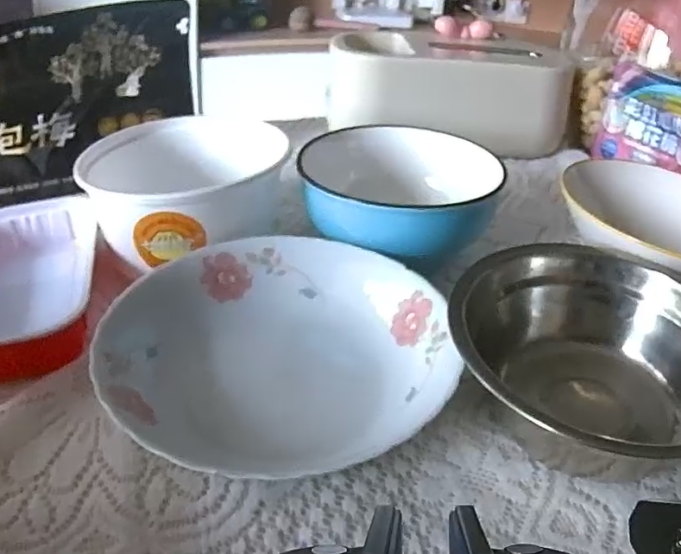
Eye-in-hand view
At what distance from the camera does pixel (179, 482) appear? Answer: 28.7 cm
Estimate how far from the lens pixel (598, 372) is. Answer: 35.3 cm
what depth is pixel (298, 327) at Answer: 37.4 cm
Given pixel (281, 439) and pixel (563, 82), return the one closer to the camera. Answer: Pixel (281, 439)
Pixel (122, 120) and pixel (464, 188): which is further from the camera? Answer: Pixel (122, 120)
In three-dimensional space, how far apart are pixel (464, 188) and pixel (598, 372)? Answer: 16.9 cm
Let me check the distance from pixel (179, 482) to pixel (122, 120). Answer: 35.6 cm
